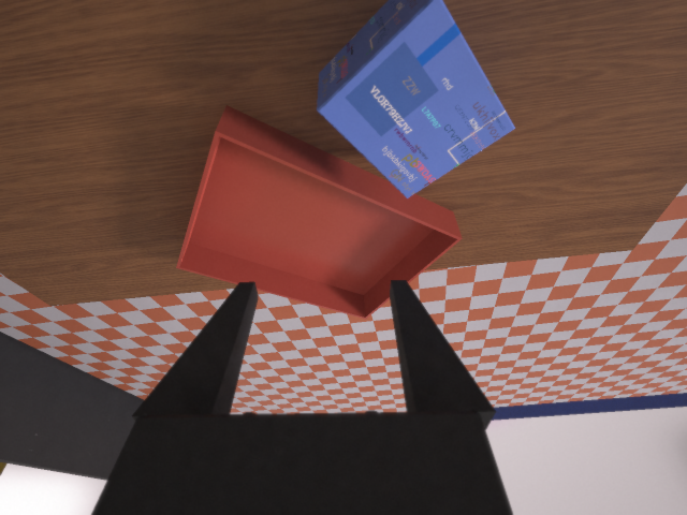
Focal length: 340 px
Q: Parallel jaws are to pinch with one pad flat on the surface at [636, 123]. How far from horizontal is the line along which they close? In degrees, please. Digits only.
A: 90
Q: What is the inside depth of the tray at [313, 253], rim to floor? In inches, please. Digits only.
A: 1
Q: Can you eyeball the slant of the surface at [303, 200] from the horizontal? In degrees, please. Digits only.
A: 0
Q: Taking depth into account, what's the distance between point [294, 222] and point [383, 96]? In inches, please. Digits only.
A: 5
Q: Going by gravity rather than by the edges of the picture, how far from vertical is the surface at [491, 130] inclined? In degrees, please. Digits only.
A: 90
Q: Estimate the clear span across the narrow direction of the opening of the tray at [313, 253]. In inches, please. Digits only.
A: 5
